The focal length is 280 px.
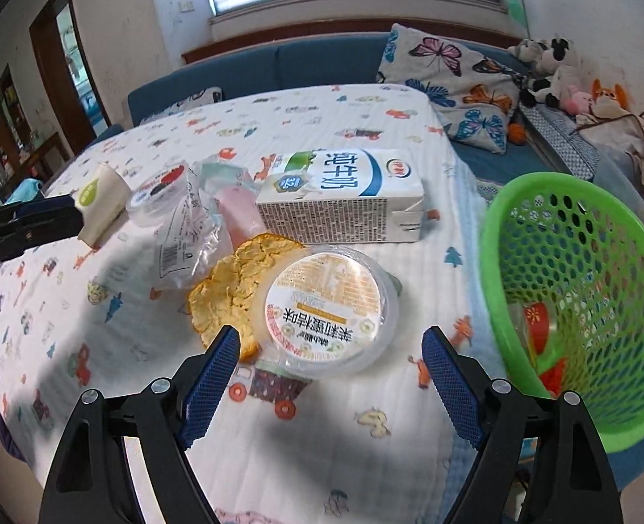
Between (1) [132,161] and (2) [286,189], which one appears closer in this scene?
(2) [286,189]

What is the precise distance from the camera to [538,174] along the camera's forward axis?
199mm

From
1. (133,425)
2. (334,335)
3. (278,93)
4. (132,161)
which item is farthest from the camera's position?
(278,93)

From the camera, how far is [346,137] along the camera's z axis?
0.300 metres

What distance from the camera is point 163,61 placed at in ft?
3.682

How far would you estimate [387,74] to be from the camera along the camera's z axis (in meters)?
0.883

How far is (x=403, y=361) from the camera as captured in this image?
136 millimetres

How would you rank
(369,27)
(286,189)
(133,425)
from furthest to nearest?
1. (369,27)
2. (286,189)
3. (133,425)

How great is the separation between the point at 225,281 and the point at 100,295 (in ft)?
0.531

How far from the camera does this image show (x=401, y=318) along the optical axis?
15.2 cm

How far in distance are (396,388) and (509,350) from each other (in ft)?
0.238

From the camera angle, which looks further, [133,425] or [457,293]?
[457,293]

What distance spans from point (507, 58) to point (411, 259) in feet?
4.190

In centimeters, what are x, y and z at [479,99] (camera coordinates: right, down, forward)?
(59.9, -62.2, 78.9)

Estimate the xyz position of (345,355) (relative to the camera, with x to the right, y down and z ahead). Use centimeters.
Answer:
(1.0, 4.3, 12.1)

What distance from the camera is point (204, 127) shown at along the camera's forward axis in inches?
15.87

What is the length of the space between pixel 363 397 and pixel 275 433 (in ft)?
0.163

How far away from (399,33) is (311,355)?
3.930 feet

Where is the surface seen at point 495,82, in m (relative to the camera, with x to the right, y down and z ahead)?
(0.679, -0.704, 0.745)

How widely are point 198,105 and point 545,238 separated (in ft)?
4.740

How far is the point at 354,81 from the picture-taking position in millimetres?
997

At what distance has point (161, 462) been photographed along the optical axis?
42mm

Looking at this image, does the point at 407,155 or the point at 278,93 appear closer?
the point at 407,155
